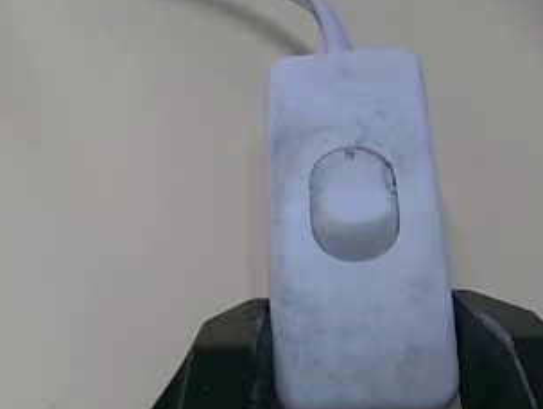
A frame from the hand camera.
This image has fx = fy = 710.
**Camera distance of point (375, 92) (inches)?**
approximately 3.9 inches

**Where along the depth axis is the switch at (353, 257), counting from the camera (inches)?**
approximately 3.6 inches

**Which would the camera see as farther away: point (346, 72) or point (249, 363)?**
point (346, 72)

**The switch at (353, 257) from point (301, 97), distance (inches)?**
approximately 1.0 inches

